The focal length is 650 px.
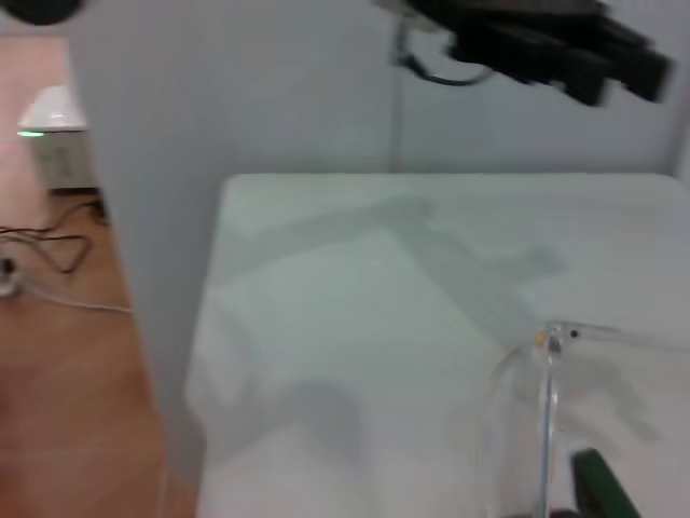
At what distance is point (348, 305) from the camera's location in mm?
617

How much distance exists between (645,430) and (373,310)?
0.806ft

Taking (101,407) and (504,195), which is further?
(101,407)

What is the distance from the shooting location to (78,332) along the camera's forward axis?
1.659 m

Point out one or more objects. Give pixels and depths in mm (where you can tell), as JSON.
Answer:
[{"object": "case", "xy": [598, 487], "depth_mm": 374}, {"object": "glasses", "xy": [544, 400]}]

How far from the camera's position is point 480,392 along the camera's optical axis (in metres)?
0.536

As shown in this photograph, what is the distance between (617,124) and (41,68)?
9.279 feet

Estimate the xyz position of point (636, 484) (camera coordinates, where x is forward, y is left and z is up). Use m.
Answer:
(0.459, -0.198, -0.155)

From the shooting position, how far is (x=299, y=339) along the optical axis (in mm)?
576

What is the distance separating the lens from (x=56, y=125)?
2005 millimetres

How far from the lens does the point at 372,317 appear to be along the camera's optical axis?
60.4cm

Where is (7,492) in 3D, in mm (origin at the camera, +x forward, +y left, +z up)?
(1293, 679, -455)

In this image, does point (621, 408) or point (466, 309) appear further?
point (466, 309)

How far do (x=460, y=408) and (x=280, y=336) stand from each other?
16.9 cm

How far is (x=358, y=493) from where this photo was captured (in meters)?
0.450

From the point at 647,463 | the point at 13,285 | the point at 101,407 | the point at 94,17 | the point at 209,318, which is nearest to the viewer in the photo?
the point at 647,463

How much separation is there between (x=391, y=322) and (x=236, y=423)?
17.5cm

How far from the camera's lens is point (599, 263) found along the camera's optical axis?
2.272 feet
